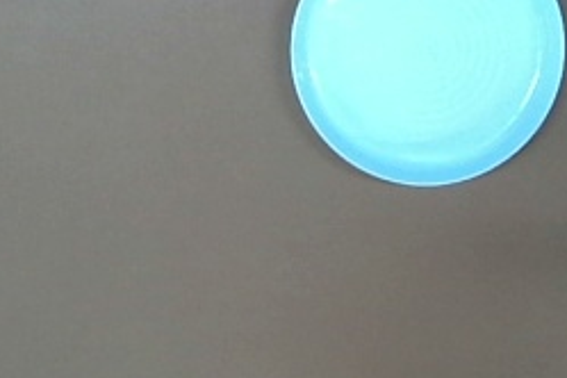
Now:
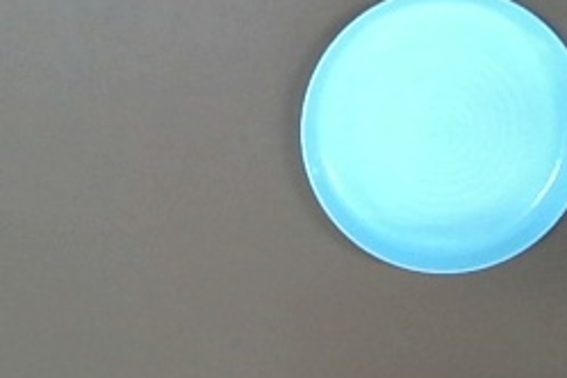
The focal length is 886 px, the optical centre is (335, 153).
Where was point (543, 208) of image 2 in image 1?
[522, 121]
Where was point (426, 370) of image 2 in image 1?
[413, 281]
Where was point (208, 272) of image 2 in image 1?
[205, 189]
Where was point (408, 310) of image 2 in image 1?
[395, 224]
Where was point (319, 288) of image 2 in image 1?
[311, 203]
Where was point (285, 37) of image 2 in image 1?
out of view
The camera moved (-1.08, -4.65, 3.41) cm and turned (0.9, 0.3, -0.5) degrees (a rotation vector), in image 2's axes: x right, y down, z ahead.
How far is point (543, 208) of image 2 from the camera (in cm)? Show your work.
Match in image 1: (522, 121)
Lens distortion: small
Without the rotation = (522, 121) rotated by (-0.9, -0.3, 0.5) degrees = (517, 137)
Disparity in y = 137 - 208 = -71 px
Pixels from centre = 137 - 153 = -16 px
Depth = (focal length × move down - pixels from centre × move ahead) / disparity = (886 × (-4.65) - (-16) × 3.41) / (-71) = (-4119.9 - (-54.56)) / (-71) = -4065.34 / (-71) = 57.3 cm
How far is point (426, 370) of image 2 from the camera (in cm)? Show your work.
Match in image 1: (413, 281)
Lens distortion: small
Without the rotation = (413, 281) rotated by (-0.9, -0.3, 0.5) degrees = (407, 296)
Disparity in y = 296 - 370 = -74 px
Pixels from centre = 296 - 153 = 143 px
Depth = (focal length × move down - pixels from centre × move ahead) / disparity = (886 × (-4.65) - 143 × 3.41) / (-74) = (-4119.9 - 487.63) / (-74) = -4607.53 / (-74) = 62.3 cm
